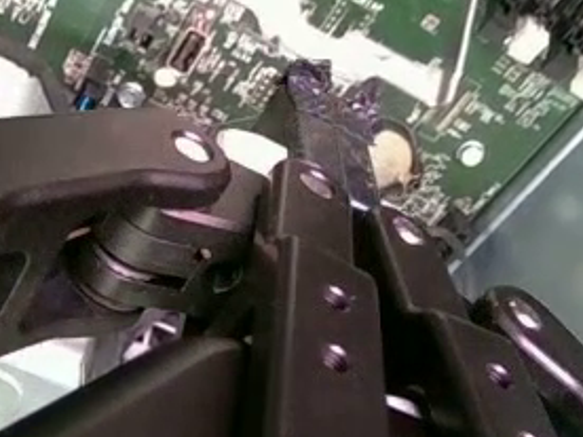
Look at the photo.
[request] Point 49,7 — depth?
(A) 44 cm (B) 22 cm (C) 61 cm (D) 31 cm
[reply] B
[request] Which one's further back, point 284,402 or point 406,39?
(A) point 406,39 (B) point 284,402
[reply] A
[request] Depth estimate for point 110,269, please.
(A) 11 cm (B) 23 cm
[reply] A
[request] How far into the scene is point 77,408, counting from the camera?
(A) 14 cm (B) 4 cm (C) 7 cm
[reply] C
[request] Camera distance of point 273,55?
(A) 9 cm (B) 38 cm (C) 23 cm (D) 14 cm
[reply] C
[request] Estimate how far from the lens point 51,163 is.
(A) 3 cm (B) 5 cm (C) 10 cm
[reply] C
